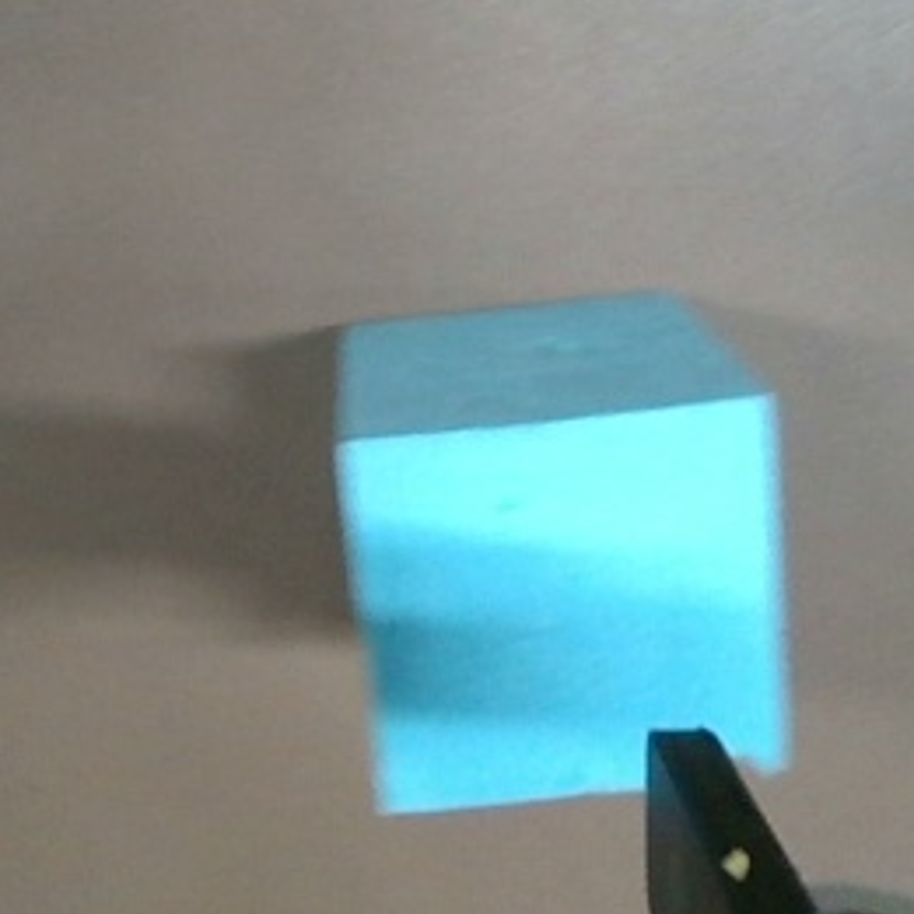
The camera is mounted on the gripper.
How far back from the lens is the cyan block at (562, 516)? No need to be exact.
8 inches
Check whether the cyan block at (562, 516) measures more than 1.9 inches from side to side.
yes
